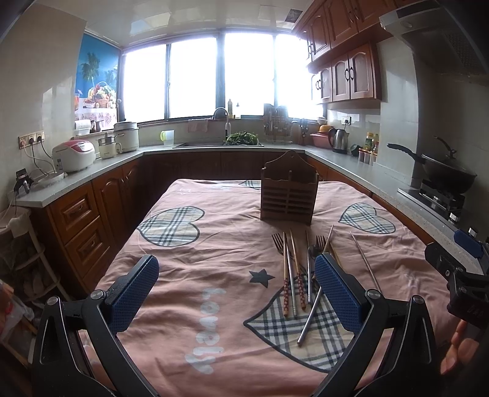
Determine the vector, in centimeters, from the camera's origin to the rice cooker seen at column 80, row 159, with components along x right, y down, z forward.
-101.6, -27.1, 90.6
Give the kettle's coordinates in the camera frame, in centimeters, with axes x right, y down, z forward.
94.5, -52.8, 148.3
